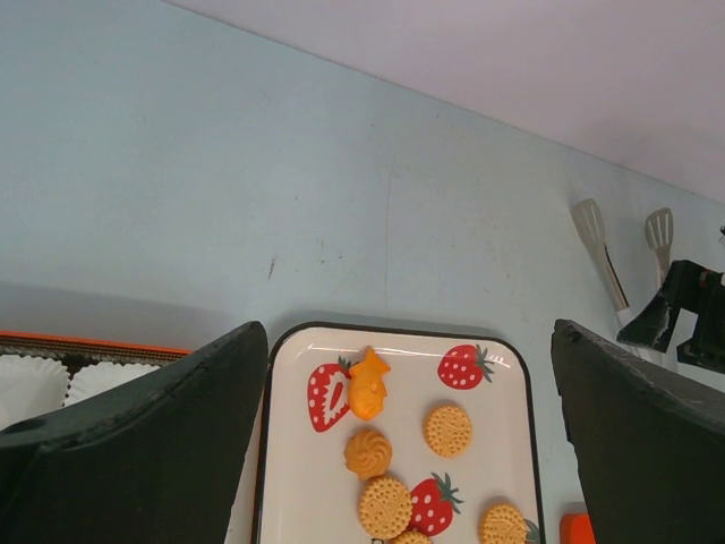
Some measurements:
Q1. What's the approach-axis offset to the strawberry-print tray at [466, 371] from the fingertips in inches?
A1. 6.2

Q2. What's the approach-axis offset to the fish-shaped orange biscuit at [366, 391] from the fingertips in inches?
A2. 4.4

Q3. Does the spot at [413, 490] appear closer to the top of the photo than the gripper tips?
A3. no

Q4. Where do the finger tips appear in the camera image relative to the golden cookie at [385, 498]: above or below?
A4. above

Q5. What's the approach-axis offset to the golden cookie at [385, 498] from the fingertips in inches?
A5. 1.3

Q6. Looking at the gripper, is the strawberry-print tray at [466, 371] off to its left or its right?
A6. right

